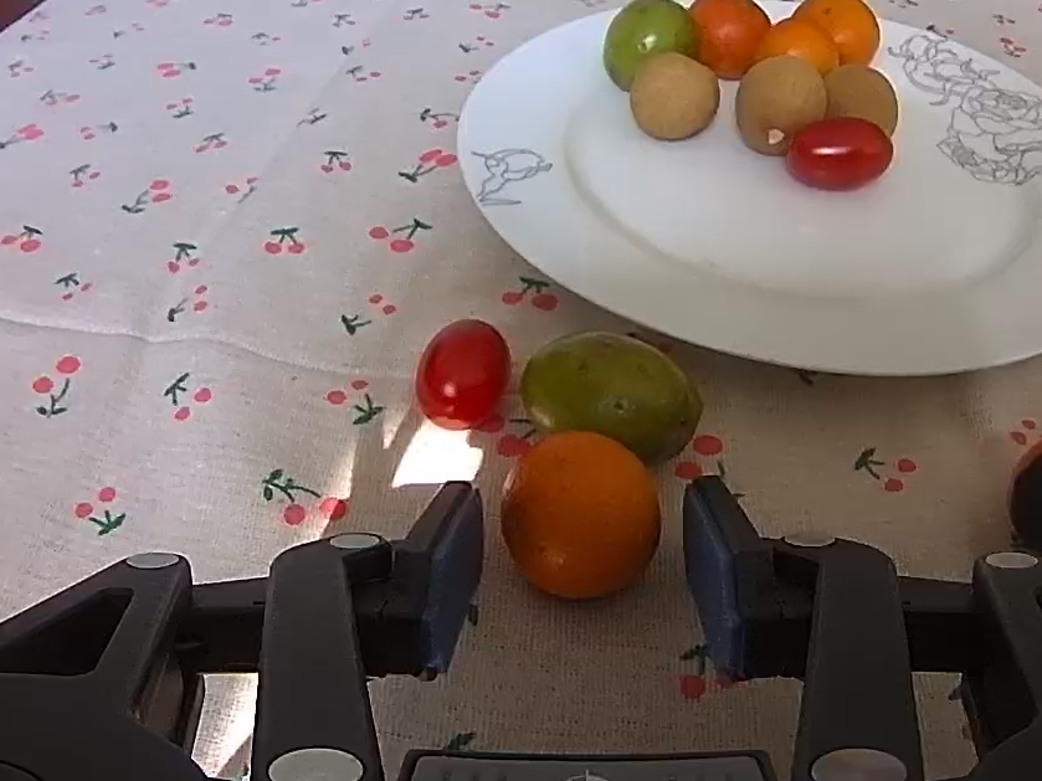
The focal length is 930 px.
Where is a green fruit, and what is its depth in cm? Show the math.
Pixel: (612, 394)
Edges: (522, 366), (699, 419)
Size in the image = √((699 − 522)² + (419 − 366)²) = 185 px
Real size ≈ 3.7 cm
Depth = focal length × real size / size in the image = 930 × 3.7 / 185 = 18.6 cm
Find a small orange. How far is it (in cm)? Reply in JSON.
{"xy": [581, 514], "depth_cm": 15.4}
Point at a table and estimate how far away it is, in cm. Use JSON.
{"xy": [30, 288], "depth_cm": 22.2}
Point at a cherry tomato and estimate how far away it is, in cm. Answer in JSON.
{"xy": [463, 374], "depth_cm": 19.0}
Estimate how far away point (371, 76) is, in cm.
32.0
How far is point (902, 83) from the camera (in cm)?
31.9
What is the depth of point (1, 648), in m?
0.07
